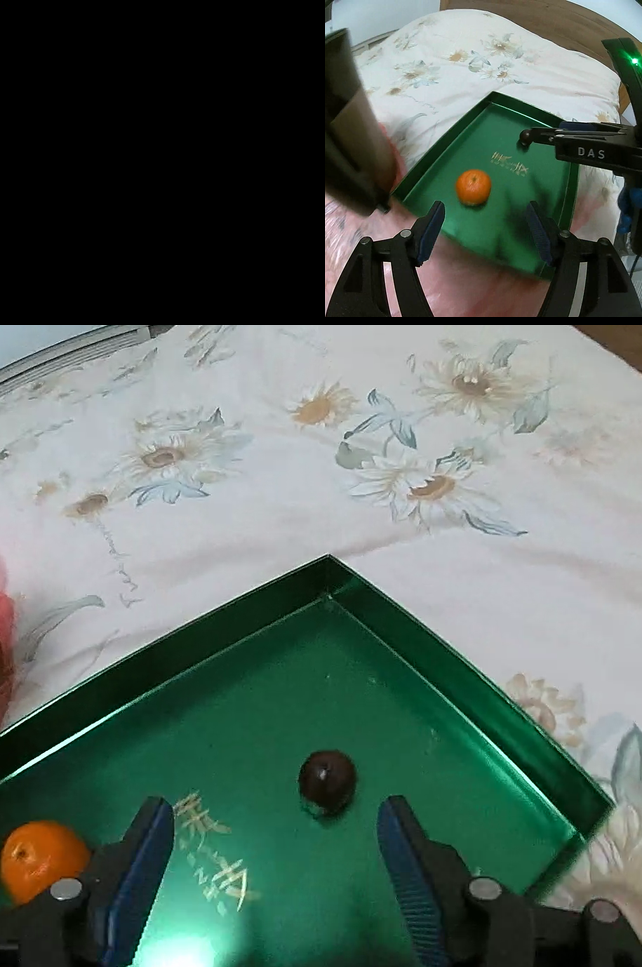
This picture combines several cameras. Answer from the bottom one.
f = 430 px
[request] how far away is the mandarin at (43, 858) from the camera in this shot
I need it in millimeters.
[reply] 137 millimeters or so.
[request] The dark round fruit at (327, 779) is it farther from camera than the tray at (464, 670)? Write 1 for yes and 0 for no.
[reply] 0
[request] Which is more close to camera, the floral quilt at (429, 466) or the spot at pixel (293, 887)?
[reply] The nearer one is the spot at pixel (293, 887).
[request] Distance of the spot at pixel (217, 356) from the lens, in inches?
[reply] That's 24.0 inches.
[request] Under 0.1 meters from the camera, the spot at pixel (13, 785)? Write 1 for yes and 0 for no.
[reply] 0
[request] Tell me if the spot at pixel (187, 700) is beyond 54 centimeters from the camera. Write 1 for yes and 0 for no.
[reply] 0
